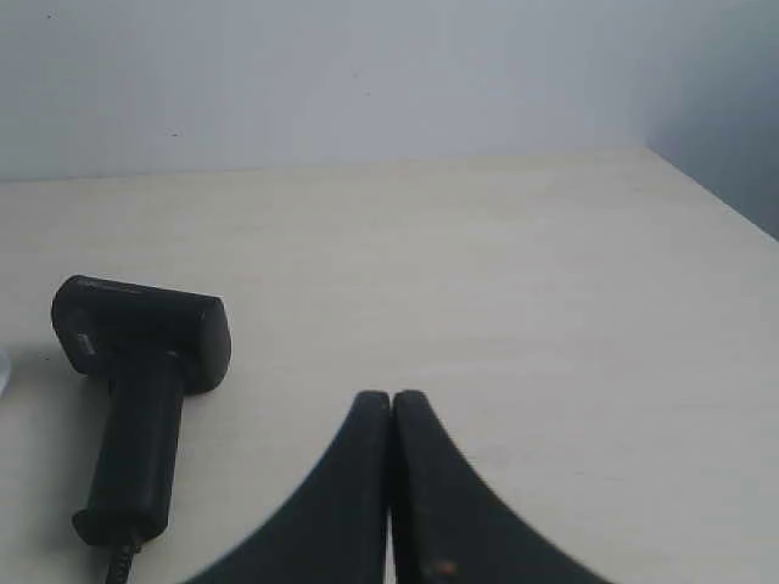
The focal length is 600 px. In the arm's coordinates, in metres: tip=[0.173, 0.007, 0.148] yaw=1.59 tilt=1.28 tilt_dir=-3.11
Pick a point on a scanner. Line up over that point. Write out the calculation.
Scanner: pixel (136, 388)
Going straight down, the gripper lands: below the picture
Offset right in the picture: about -0.138 m
Offset up in the picture: about 0.146 m
Picture right, in the arm's axes = (cos(yaw), sin(yaw)) = (cos(1.59), sin(1.59)) = (-0.019, 1.000)
Picture up, in the arm's axes = (-sin(yaw), cos(yaw)) = (-1.000, -0.019)
Move = offset right * picture right + offset up * picture up = -0.138 * (-0.019, 1.000) + 0.146 * (-1.000, -0.019) = (-0.143, -0.141) m
Target = tip + move = (0.173, 0.007) + (-0.143, -0.141) = (0.030, -0.134) m
Length of the move = sqrt((-0.143)^2 + (-0.141)^2) = 0.201 m
Lined up before the move (within 0.02 m)? 0.201 >= 0.02, so no
